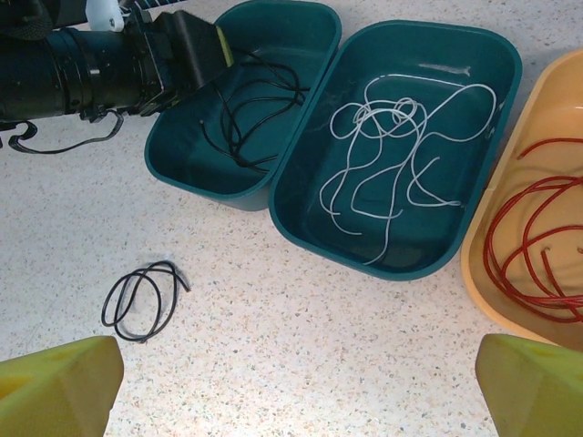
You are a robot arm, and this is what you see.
the depth at the surface at (489, 238)? Roughly is fine.

Approx. 31 centimetres.

Tell me how far it is between the surface at (489, 238) and the surface at (311, 61). Roughly is fine.

Approx. 29 centimetres.

Work out which of the surface at (474, 418) and the surface at (173, 299) is closer to the camera.

The surface at (474, 418).

Find the distance between the surface at (491, 283) and the surface at (474, 418). Roughly is fine.

Approx. 11 centimetres.

